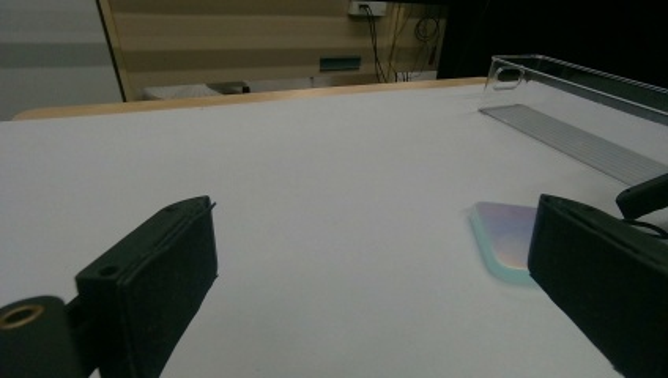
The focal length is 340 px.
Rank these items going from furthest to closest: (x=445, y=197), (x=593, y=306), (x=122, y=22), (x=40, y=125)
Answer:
1. (x=122, y=22)
2. (x=40, y=125)
3. (x=445, y=197)
4. (x=593, y=306)

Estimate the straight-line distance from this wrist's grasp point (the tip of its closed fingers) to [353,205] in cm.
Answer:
15.8

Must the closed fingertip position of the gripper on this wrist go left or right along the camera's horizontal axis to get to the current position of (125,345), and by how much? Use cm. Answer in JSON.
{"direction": "left", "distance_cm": 4.5}

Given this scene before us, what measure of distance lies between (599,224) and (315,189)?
225 millimetres

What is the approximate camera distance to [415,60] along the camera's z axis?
5.830 ft

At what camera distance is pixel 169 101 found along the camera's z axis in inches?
18.70

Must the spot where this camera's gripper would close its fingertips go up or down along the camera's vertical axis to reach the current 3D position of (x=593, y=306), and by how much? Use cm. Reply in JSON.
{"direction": "down", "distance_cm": 1.8}

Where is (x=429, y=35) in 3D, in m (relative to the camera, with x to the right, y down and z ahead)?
(0.479, -0.781, 1.732)

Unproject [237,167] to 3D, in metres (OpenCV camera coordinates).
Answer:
(-0.087, -0.019, 0.304)

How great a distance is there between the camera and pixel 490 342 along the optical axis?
177 millimetres

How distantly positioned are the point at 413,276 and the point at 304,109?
11.21 inches

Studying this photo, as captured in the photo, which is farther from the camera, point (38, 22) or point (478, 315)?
point (38, 22)

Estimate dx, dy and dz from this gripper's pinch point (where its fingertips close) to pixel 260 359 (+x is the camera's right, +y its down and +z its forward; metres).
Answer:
(-0.045, 0.074, 0.048)

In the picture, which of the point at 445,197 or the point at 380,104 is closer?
the point at 445,197

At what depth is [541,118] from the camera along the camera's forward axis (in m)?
0.446

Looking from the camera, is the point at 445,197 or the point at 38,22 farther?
the point at 38,22

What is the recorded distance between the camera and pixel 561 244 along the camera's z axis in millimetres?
80

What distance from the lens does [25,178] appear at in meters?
0.266

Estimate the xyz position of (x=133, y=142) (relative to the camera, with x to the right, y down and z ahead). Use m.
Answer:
(-0.194, -0.045, 0.327)

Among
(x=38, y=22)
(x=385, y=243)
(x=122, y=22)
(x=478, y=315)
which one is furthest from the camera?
(x=122, y=22)

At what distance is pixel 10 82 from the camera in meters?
1.106

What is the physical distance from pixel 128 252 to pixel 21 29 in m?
1.451

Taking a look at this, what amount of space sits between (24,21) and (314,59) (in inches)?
39.32

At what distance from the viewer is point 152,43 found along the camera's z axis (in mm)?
1249

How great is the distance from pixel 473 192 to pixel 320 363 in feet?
0.668

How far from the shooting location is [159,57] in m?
1.285

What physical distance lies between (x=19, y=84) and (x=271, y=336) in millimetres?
1445
